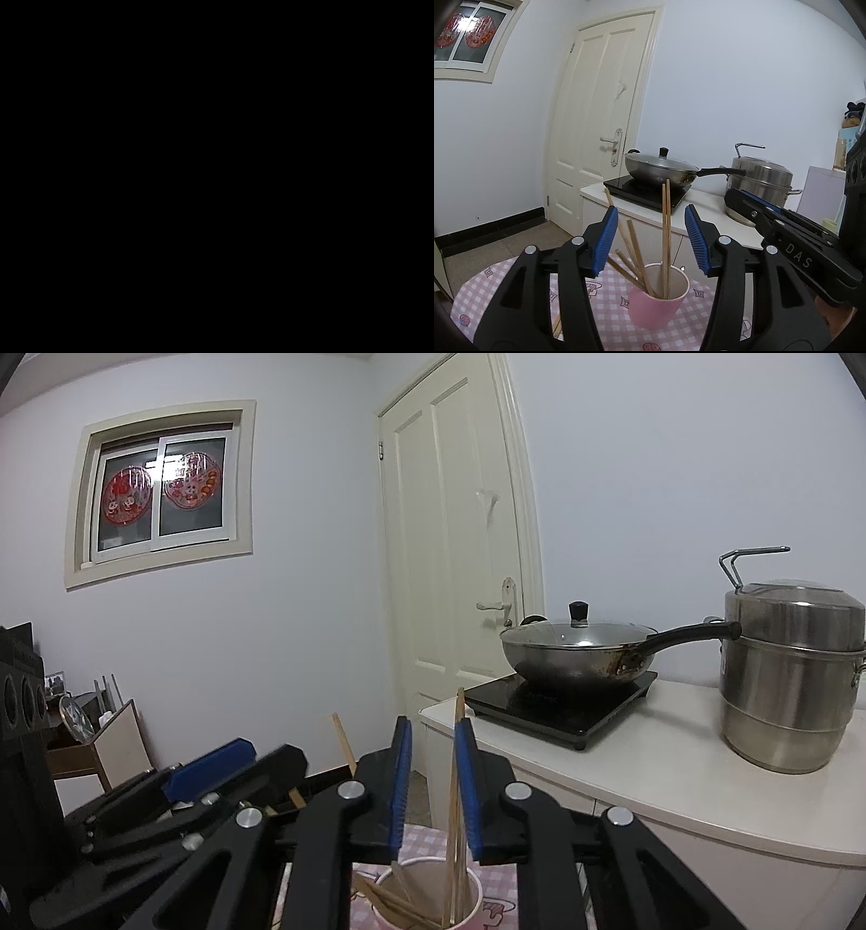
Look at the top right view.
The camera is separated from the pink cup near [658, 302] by 16.0 centimeters.
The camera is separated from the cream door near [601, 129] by 110.5 centimeters.
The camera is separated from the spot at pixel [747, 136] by 78.2 centimeters.
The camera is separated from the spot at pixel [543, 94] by 120.1 centimeters.
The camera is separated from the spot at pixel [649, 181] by 61.6 centimeters.
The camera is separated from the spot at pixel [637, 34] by 94.4 centimeters.
